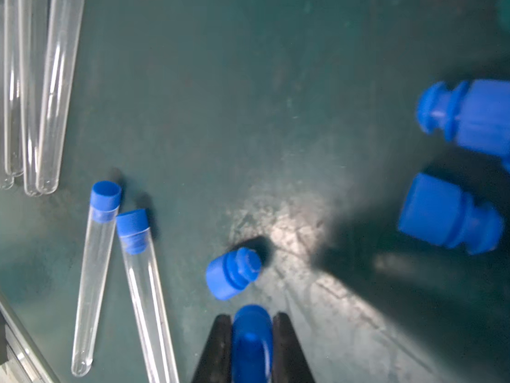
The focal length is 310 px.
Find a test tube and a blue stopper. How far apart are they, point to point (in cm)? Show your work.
Test tube: pixel (106, 190), depth ≈ 17.8 cm
Blue stopper: pixel (253, 328), depth ≈ 8.3 cm
Difference in the image plane ≈ 8.6 cm
Depth difference = 17.8 − 8.3 = 9.5 cm
Distance = √(difference in the image plane² + depth difference²) = √(8.6² + 9.5²) = 12.8 cm
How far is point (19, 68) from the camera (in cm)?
24.7
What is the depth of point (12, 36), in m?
0.241
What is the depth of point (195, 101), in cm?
14.1
